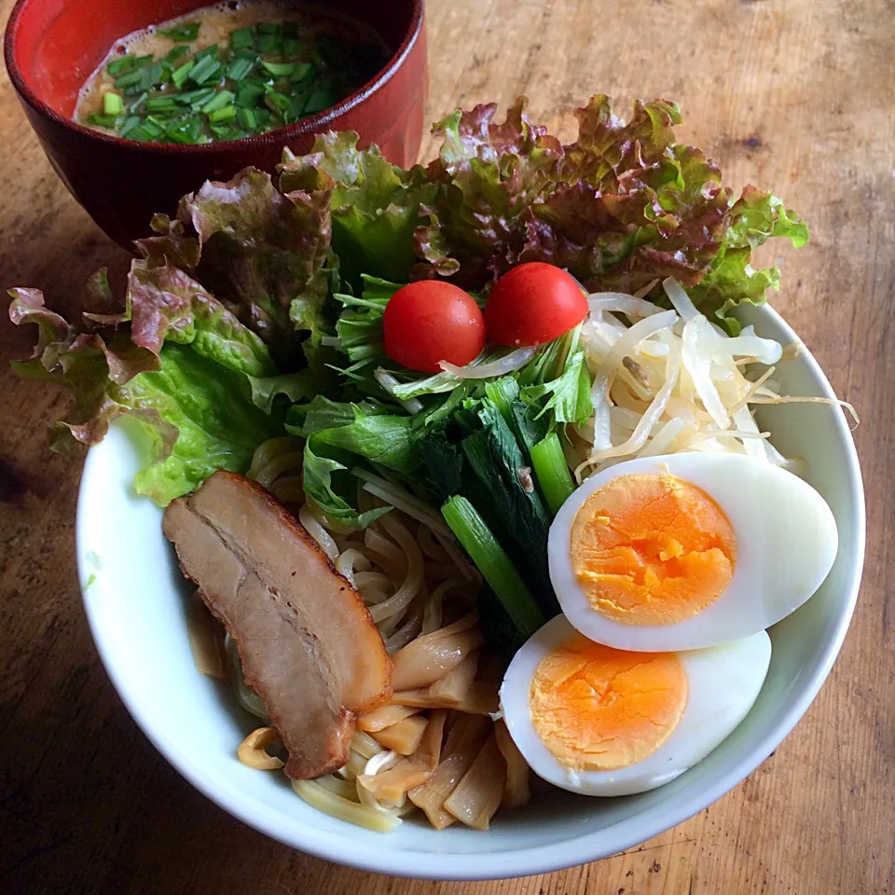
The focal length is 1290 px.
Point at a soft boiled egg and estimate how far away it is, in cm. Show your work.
Pixel: (688, 550)
Edge pixels: (551, 570), (833, 530)
Span in the image = sqrt((833 - 551)^2 + (570 - 530)^2) = 285 px
Physical span ≈ 6.0 cm
Distance = focal length * physical span / span in the image = 1290 * 6.0 / 285 = 27.2 cm
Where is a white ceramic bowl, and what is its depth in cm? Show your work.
Pixel: (419, 850)
Edge pixels: (122, 694), (838, 649)
Span in the image = sqrt((838 - 122)^2 + (694 - 649)^2) = 717 px
Physical span ≈ 14.8 cm
Distance = focal length * physical span / span in the image = 1290 * 14.8 / 717 = 26.6 cm
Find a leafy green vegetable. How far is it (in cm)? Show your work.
Pixel: (594, 206)
Edge pixels: (429, 175), (806, 234)
Span in the image = sqrt((806 - 429)^2 + (234 - 175)^2) = 382 px
Physical span ≈ 9.1 cm
Distance = focal length * physical span / span in the image = 1290 * 9.1 / 382 = 30.7 cm
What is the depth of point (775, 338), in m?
0.299
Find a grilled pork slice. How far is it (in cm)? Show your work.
Pixel: (283, 617)
Edge pixels: (208, 480), (348, 757)
Span in the image = sqrt((348 - 208)^2 + (757 - 480)^2) = 310 px
Physical span ≈ 6.8 cm
Distance = focal length * physical span / span in the image = 1290 * 6.8 / 310 = 28.3 cm
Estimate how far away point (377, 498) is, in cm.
30.4
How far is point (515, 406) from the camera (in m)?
0.293
